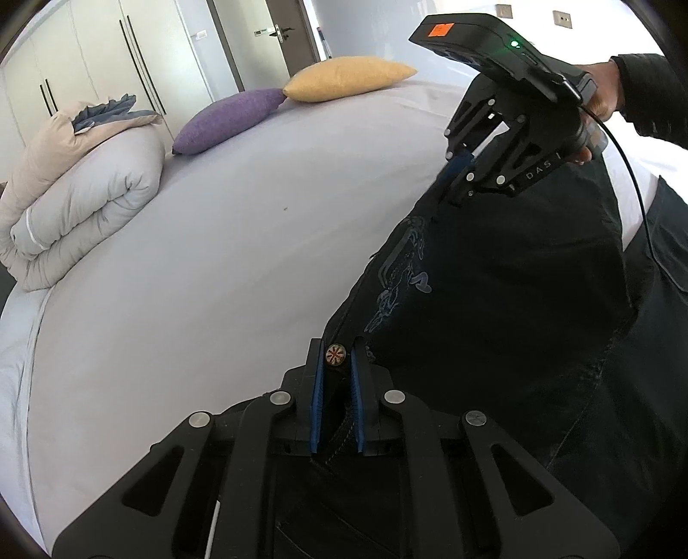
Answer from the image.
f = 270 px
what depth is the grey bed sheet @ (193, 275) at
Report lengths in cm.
28.9
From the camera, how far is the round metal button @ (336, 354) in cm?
11.9
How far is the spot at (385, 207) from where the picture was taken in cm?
29.0
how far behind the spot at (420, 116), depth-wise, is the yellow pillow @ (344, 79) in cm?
15.2
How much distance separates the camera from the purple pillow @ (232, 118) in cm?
62.6
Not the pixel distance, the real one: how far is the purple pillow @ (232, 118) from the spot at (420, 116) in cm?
52.0
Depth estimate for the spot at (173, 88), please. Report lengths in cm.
142.9
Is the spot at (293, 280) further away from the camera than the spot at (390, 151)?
No.
